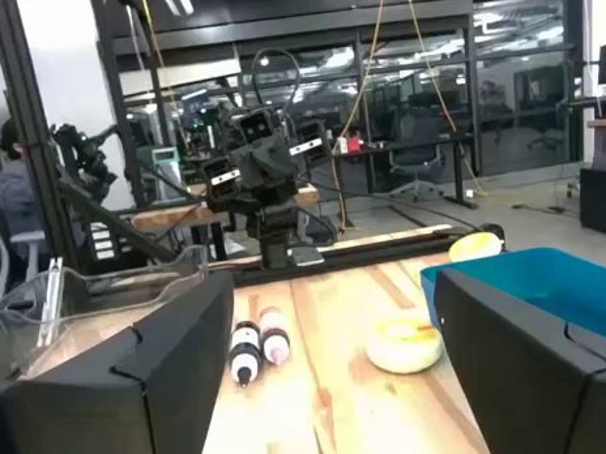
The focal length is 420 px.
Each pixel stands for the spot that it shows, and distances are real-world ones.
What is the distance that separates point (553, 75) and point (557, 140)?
70.0 cm

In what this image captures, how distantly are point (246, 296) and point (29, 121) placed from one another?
0.448 metres

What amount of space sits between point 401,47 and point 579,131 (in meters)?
2.201

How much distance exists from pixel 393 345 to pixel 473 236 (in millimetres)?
353

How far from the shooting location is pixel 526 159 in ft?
15.266

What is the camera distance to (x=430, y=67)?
14.350 ft

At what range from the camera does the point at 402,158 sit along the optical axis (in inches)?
173.78

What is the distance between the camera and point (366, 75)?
4.266 meters

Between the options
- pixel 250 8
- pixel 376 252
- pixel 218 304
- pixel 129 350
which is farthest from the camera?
pixel 250 8

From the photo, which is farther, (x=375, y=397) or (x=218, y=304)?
(x=375, y=397)

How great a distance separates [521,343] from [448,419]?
349 mm

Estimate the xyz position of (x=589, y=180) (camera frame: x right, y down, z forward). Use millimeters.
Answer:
(2134, -345, 3133)

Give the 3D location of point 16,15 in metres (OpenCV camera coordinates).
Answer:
(-0.455, -0.337, 0.665)

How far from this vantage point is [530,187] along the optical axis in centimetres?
463.0

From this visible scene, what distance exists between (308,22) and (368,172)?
160.2cm

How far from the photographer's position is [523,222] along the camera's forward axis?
3.545m

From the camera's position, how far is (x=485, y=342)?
0.277 ft

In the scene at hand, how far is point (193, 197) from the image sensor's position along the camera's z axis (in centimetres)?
178.4

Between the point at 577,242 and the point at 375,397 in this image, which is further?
the point at 577,242

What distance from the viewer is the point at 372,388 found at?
17.00 inches

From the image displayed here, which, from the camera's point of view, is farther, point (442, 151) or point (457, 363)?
point (442, 151)

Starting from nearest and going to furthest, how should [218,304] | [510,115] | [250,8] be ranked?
[218,304] < [250,8] < [510,115]

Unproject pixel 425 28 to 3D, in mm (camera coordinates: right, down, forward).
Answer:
(1250, -2035, 4307)
